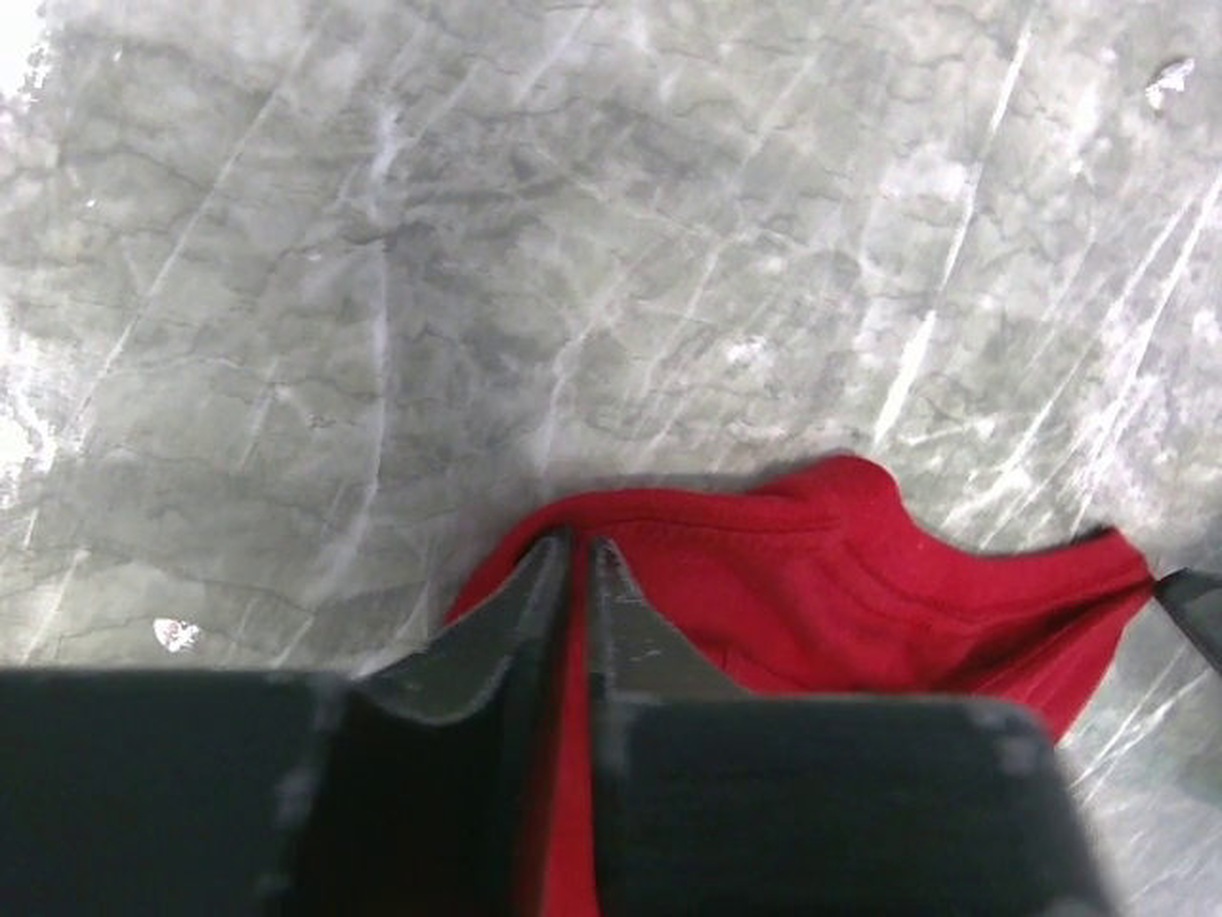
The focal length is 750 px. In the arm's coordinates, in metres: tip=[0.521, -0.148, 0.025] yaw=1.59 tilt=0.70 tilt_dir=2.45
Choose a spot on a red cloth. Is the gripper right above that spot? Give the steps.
Red cloth: at (804, 581)
Going straight down, the gripper lands at: (564, 538)
Gap right in the image: about 0.060 m
Gap up in the image: about -0.021 m
Image right, in the arm's axes = (cos(yaw), sin(yaw)) = (cos(1.59), sin(1.59)) = (-0.019, 1.000)
Image up, in the arm's axes = (-sin(yaw), cos(yaw)) = (-1.000, -0.019)
Move = gap right * image right + gap up * image up = 0.060 * (-0.019, 1.000) + (-0.021) * (-1.000, -0.019) = (0.020, 0.060) m
Target = tip + move = (0.521, -0.148) + (0.020, 0.060) = (0.541, -0.088) m
Length of the move = sqrt(0.020^2 + 0.060^2) = 0.063 m
Lined up (within 0.02 m)? 0.063 >= 0.02, so no
